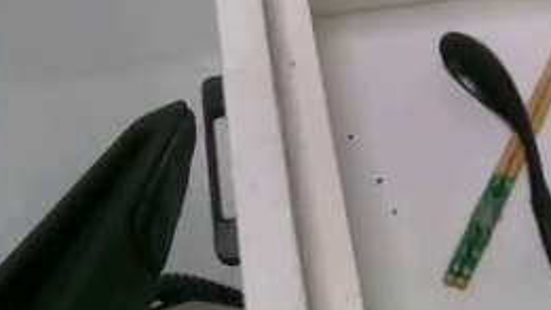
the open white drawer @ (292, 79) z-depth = 29.3 cm
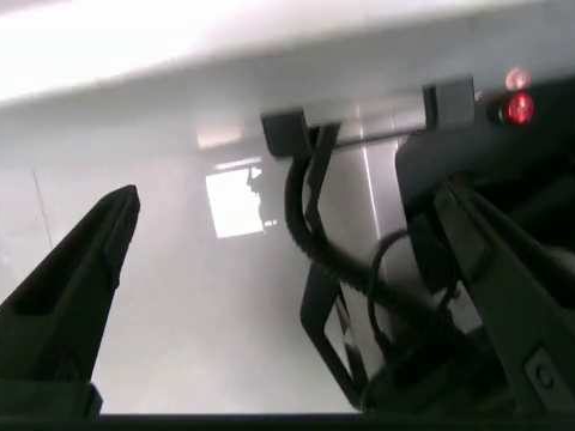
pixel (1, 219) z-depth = 62.6 cm
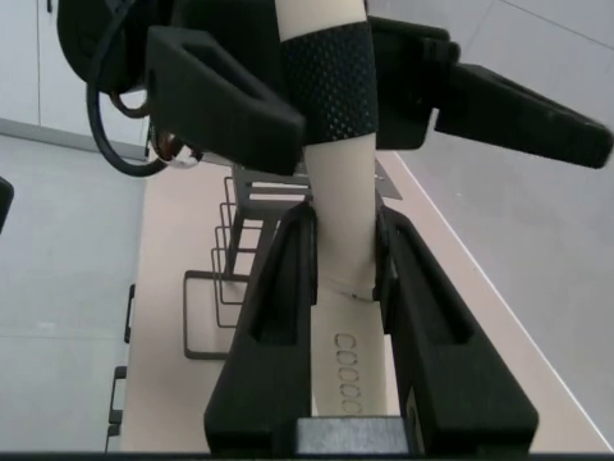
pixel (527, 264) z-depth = 68.3 cm
